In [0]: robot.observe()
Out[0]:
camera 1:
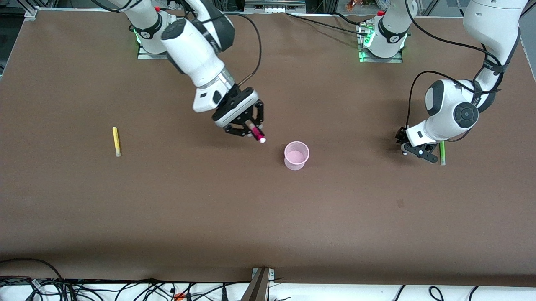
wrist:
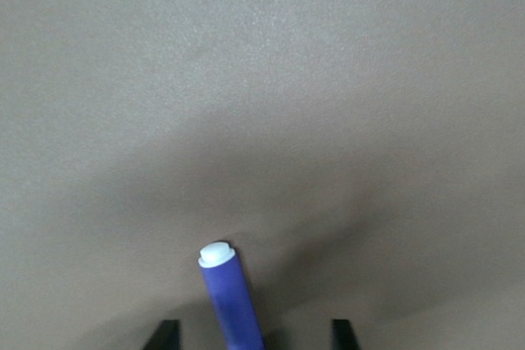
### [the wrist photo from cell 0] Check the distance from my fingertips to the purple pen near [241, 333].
11 millimetres

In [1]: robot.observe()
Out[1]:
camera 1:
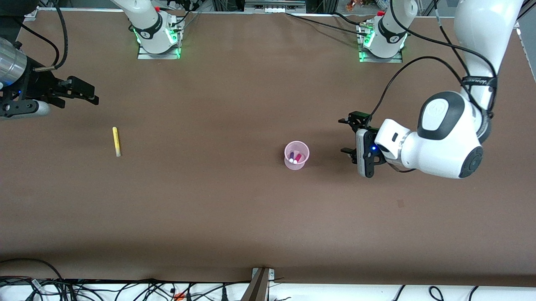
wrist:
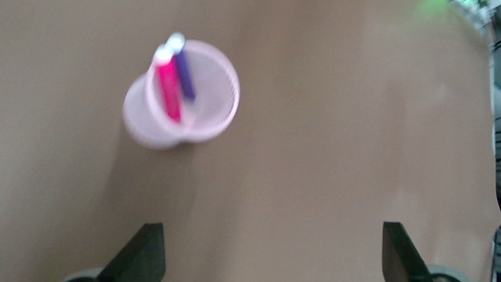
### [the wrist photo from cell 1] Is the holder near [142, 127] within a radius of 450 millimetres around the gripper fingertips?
yes

